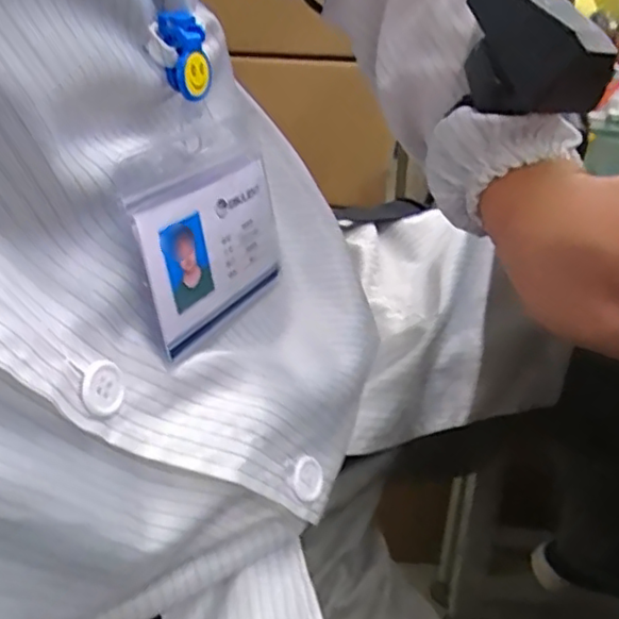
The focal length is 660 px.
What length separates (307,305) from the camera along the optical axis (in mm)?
356

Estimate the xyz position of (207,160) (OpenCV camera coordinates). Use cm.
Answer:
(-4.2, -6.2, 27.4)

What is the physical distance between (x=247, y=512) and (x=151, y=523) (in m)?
0.051

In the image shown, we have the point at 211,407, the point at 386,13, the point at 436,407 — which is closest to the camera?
the point at 211,407

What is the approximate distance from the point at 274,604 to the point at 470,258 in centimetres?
30.7

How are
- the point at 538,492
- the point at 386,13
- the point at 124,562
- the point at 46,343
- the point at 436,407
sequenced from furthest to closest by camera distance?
the point at 538,492
the point at 436,407
the point at 386,13
the point at 124,562
the point at 46,343

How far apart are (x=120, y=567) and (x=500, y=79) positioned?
0.242 m

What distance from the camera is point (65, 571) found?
22.6 centimetres

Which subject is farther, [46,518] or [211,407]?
[211,407]

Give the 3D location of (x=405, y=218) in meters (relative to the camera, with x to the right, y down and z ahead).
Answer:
(0.080, -0.075, 0.549)

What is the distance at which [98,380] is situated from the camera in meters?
0.238

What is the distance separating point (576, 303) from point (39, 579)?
216mm

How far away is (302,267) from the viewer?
0.370 metres

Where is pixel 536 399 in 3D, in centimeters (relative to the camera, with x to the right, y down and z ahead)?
(17.3, 6.9, 50.6)

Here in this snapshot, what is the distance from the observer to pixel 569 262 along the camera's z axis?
0.249 metres

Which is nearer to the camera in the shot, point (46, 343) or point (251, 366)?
point (46, 343)

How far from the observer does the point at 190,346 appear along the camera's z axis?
0.278m

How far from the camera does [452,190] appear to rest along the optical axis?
31.3 cm

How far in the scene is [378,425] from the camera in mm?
380

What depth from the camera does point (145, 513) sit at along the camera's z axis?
25.0 centimetres

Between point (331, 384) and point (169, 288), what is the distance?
0.320 ft

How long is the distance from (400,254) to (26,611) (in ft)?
1.225

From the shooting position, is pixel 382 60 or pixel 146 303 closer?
pixel 146 303
